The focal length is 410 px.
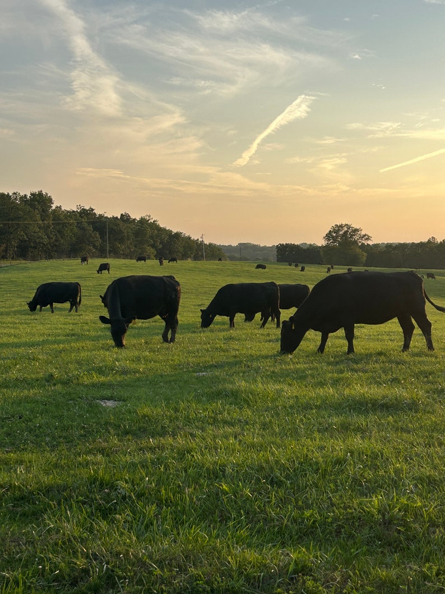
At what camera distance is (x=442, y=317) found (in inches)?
1249

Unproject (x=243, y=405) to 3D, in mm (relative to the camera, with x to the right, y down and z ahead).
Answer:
(351, 1814, 6828)

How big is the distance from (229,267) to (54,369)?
62.9 m

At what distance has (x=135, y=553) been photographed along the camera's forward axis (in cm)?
308

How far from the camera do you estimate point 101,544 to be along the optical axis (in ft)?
10.5

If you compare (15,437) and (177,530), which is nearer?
(177,530)

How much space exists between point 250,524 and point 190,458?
133 cm

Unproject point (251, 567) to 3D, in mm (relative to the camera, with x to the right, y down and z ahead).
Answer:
(207, 1943, 2938)

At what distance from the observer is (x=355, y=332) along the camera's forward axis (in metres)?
19.4

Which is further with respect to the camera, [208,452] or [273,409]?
[273,409]

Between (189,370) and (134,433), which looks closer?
(134,433)

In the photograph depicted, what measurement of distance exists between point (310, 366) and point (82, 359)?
6.23 metres

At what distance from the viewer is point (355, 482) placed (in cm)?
414

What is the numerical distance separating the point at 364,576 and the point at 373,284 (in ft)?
35.2

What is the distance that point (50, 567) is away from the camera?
298 cm

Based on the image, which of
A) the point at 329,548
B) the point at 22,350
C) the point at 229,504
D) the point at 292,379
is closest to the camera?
the point at 329,548

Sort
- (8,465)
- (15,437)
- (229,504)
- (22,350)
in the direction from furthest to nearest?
(22,350)
(15,437)
(8,465)
(229,504)

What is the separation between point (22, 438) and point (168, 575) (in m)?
3.61

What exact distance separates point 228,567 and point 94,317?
21.1 m

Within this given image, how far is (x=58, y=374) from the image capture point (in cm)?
921

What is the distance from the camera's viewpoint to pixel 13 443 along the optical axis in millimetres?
5461

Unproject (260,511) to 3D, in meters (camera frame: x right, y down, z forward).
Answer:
(0.35, 1.95, 3.72)

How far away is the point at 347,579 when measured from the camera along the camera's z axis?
9.36 feet
